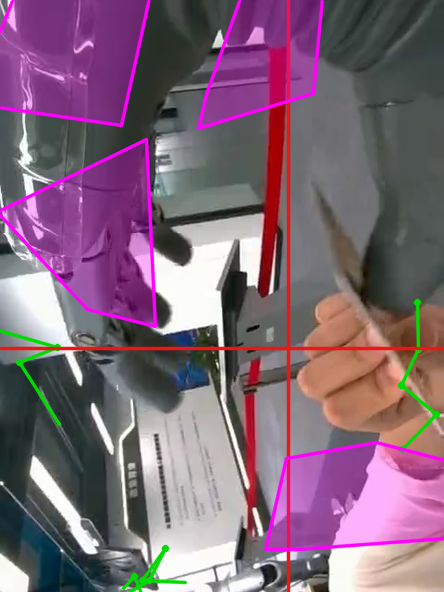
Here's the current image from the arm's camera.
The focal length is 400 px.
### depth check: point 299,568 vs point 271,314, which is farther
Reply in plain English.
Of point 299,568 and point 271,314, the camera is farther from point 299,568.

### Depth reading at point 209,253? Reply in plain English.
Measured from the camera, point 209,253 is 11.4 ft away.

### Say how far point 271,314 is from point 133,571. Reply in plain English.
As the crow flies, point 271,314 to point 133,571 is 13.3 ft.

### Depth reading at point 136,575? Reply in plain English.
Along the camera's viewing axis, point 136,575 is 13.4 ft out.

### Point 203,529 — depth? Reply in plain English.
From the viewpoint of this photo, point 203,529 is 19.5 ft away.

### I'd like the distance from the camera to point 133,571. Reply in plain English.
Point 133,571 lies at roughly 13.2 ft from the camera.

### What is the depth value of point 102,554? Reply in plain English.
Point 102,554 is at a depth of 12.4 ft.

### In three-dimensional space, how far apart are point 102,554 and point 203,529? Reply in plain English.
From point 102,554 to point 203,529 it is 8.5 ft.

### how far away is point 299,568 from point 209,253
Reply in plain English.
Going straight from point 209,253 to point 299,568 covers 7.9 ft.

